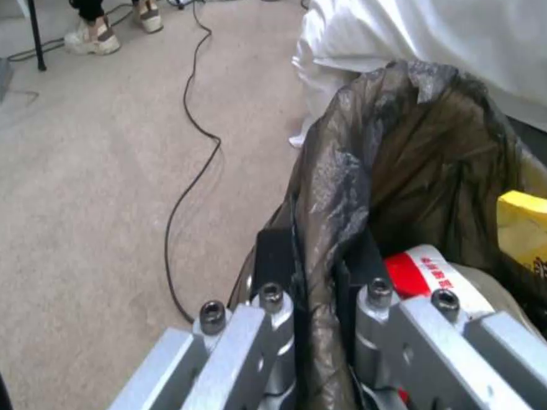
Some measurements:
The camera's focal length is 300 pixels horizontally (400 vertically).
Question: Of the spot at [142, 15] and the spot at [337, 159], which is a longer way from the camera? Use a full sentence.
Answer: As for the spot at [142, 15] and the spot at [337, 159], the farther away is the spot at [142, 15].

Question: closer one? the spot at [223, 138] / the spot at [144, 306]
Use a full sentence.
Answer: Comparing the spot at [223, 138] with the spot at [144, 306], the nearer to the camera is the spot at [144, 306].

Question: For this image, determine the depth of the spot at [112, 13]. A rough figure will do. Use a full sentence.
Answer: The range from the camera to the spot at [112, 13] is 1.8 meters.

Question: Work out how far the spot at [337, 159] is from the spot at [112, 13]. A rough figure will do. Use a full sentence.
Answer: Taking depth into account, the spot at [337, 159] and the spot at [112, 13] are 2.0 meters apart.

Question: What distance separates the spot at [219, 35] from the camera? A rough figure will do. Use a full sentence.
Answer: Looking through the camera, the spot at [219, 35] is about 1.5 meters away.

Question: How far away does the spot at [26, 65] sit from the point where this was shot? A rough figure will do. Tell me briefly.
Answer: The spot at [26, 65] sits 1.4 meters from the camera.

